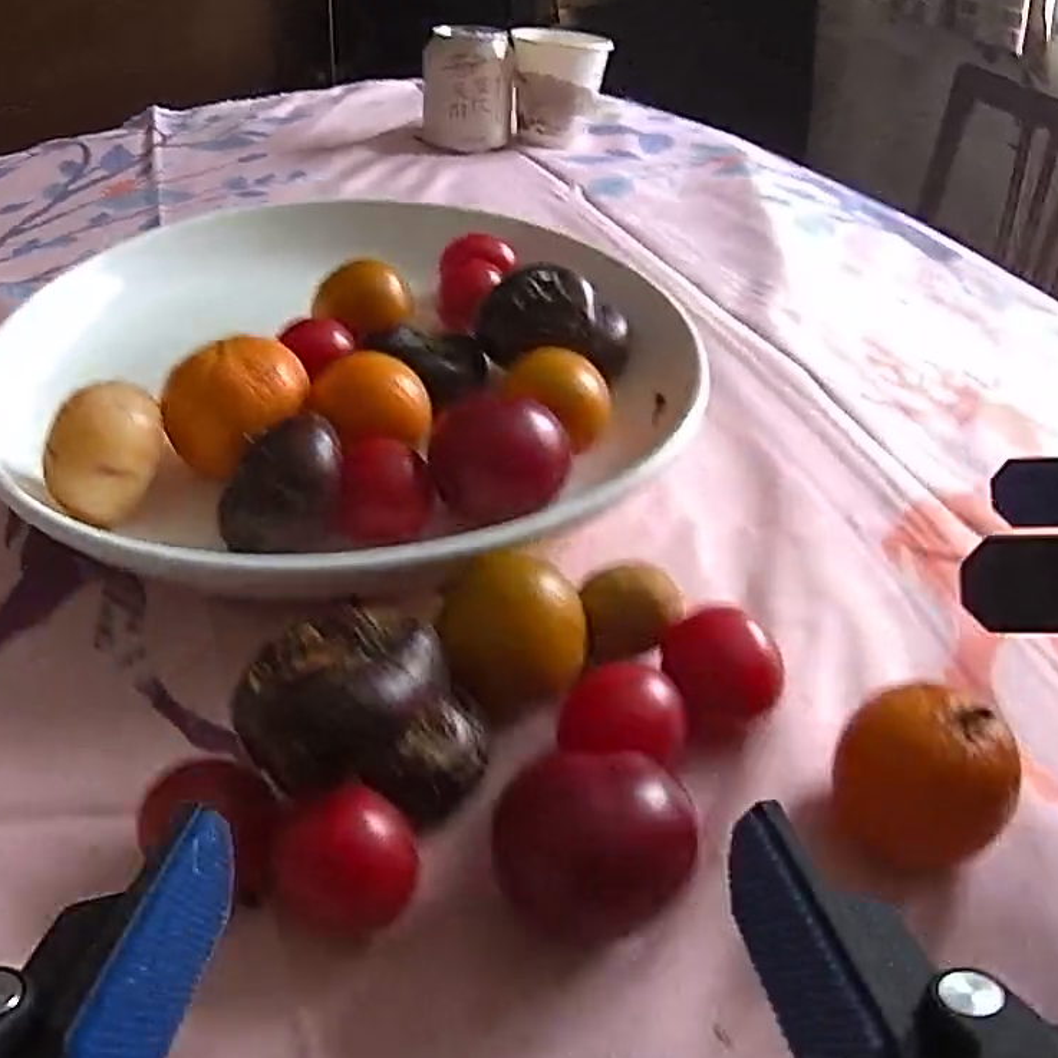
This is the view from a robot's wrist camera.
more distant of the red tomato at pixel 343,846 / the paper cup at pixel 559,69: The paper cup
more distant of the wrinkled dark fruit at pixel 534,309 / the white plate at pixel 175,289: The white plate
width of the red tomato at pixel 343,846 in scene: 0.03 m
